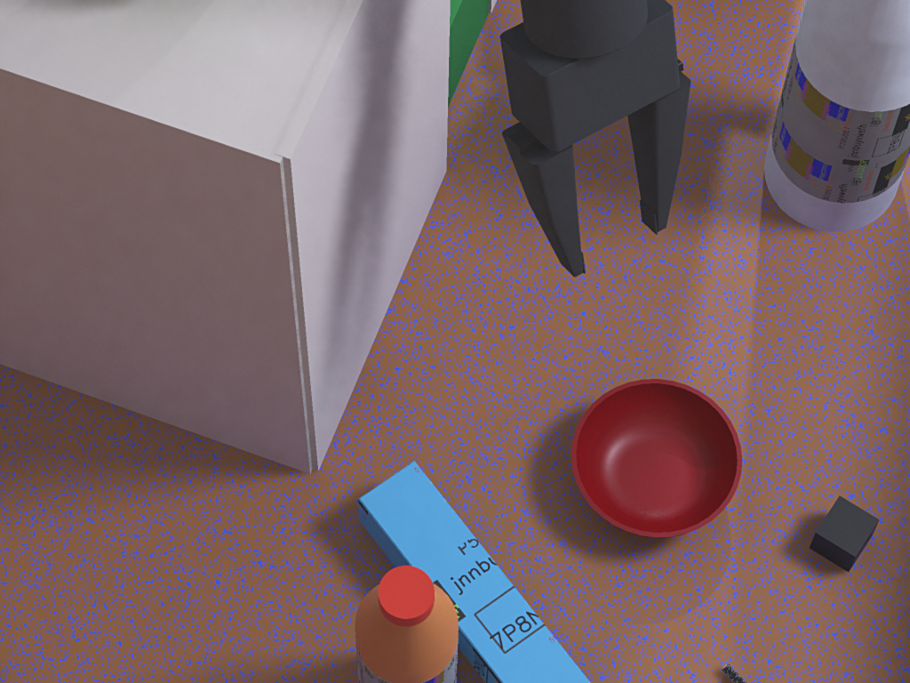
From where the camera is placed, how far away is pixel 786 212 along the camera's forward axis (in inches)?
66.90

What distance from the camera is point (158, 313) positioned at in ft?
4.856

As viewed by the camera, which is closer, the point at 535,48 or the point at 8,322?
the point at 535,48

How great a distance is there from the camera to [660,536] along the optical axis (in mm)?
1570

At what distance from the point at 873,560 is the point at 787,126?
27.3 cm

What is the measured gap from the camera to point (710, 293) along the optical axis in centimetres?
167.5

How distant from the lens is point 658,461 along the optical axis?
1.622 m

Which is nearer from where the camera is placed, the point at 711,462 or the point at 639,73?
the point at 639,73

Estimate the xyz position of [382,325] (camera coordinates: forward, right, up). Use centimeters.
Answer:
(166.2, -4.6, 1.0)

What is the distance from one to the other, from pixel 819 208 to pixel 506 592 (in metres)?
0.332

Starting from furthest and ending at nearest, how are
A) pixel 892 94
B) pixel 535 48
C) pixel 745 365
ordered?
pixel 745 365
pixel 892 94
pixel 535 48

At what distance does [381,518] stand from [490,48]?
0.358m

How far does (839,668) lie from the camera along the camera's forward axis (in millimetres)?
1571

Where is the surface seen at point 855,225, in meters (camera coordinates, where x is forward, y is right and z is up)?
(1.690, 0.258, 0.075)

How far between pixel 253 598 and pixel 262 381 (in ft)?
0.491

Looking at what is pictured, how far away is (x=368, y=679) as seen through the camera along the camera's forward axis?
1.475m

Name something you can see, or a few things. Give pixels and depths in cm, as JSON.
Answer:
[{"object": "bowl", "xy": [656, 458], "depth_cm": 162.2}]

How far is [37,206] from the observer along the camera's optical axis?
141.0cm
